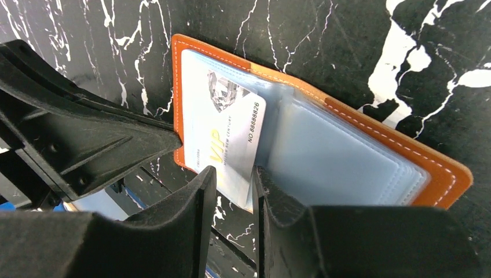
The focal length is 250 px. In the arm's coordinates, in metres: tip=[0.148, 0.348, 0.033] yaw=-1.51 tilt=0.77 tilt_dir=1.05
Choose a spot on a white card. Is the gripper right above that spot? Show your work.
White card: at (224, 108)
Where the gripper would land: (239, 166)
Error right in the image ≈ -0.009 m
Error up in the image ≈ 0.037 m
Image right, in the arm's axes = (cos(yaw), sin(yaw)) = (cos(-1.51), sin(-1.51)) = (0.061, -0.998)
Image up, in the arm's axes = (-sin(yaw), cos(yaw)) = (0.998, 0.061)
Move = error right * image right + error up * image up = -0.009 * (0.061, -0.998) + 0.037 * (0.998, 0.061) = (0.036, 0.011) m
New position = tip + move = (0.148, 0.348) + (0.036, 0.011) = (0.184, 0.359) m
Length of the move = sqrt(0.036^2 + 0.011^2) = 0.038 m
Lined up (within 0.02 m)? 0.038 >= 0.02, so no
